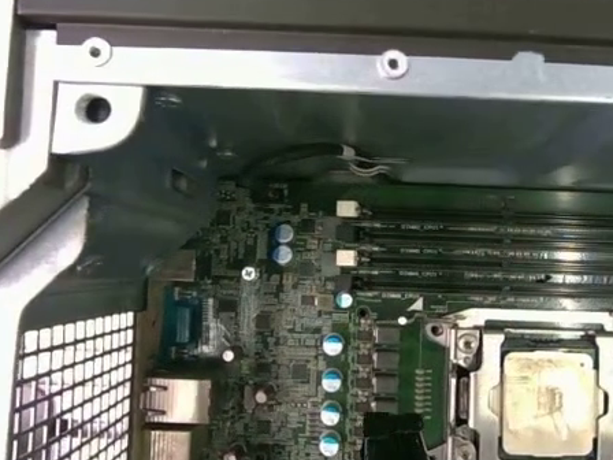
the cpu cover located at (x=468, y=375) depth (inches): 8.8
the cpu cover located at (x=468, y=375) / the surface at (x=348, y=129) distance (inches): 4.9
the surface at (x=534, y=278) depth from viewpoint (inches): 9.0
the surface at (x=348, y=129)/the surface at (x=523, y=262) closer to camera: surface at (x=348, y=129)
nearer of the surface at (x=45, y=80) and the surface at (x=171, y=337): surface at (x=45, y=80)
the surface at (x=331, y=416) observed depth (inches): 8.8
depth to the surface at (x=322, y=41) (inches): 3.6
